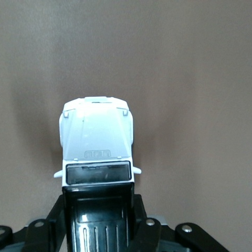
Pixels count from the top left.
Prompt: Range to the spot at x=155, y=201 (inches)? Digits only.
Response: 7.0

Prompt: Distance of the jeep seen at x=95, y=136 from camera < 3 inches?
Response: No

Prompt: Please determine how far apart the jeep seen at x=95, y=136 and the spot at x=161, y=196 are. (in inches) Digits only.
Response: 3.5

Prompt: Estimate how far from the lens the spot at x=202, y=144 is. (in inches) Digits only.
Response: 7.0

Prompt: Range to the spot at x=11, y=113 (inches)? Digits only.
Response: 5.8

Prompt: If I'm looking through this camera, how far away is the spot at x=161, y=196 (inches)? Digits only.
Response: 7.0

